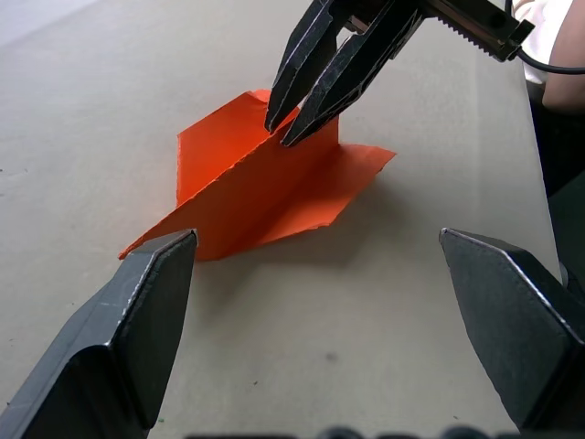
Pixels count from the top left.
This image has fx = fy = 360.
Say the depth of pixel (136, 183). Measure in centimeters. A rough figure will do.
It's 17 centimeters away.
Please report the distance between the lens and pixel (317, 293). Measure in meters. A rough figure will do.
Depth: 0.16 meters.
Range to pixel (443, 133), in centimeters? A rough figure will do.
Looks like 26 centimeters.
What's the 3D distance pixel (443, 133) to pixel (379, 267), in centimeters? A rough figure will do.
approx 14 centimeters
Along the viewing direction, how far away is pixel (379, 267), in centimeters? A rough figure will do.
It's roughly 17 centimeters from the lens.
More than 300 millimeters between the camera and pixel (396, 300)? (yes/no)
No.
